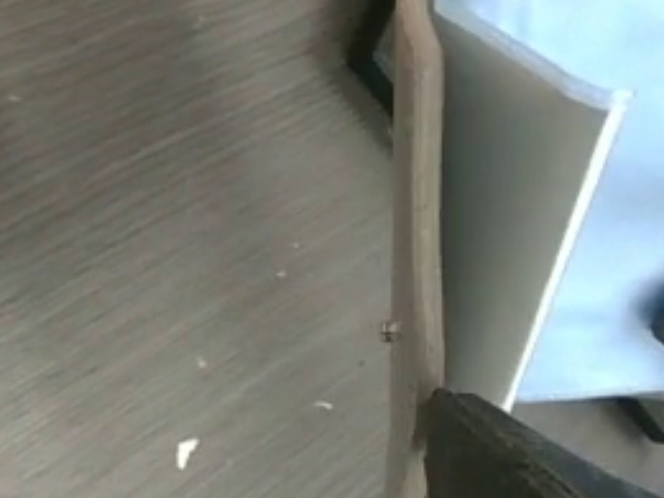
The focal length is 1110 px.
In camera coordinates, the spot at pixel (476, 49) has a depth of 17.3 centimeters.
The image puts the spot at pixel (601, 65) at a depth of 19.9 centimeters.
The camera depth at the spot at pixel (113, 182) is 30.8 centimeters.
